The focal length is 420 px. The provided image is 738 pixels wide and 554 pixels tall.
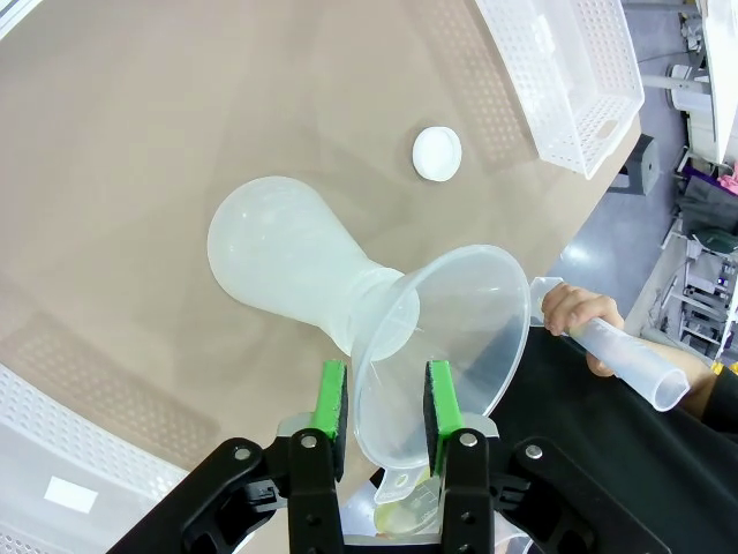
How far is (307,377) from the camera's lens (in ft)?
1.304

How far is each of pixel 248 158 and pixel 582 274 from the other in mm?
2728

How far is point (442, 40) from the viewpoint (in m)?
0.361

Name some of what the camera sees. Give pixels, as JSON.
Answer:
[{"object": "small translucent vessel", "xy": [404, 516]}]

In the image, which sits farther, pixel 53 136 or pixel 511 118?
pixel 511 118

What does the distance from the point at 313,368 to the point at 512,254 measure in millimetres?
290

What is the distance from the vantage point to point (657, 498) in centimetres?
36.0

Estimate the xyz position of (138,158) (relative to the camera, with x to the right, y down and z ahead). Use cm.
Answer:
(-16.4, -8.7, 25.8)

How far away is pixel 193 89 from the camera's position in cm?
26.3

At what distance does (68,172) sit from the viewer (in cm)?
23.1

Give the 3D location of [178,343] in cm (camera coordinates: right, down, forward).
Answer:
(-15.7, 5.0, 31.6)

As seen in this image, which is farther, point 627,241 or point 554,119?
point 627,241

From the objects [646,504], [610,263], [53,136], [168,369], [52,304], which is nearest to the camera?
[53,136]

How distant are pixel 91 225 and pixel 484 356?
27.1cm

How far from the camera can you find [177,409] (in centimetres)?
33.1

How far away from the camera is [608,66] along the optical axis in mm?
473

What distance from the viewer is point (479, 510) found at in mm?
82

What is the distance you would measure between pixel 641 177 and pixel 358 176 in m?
2.039
